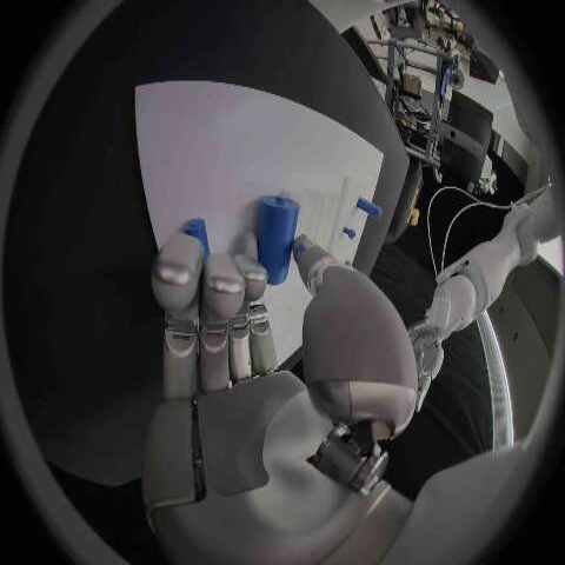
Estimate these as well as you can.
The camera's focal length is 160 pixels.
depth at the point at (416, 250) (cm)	203
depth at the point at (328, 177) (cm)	17
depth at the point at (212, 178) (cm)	9
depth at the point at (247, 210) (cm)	12
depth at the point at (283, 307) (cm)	24
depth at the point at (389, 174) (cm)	32
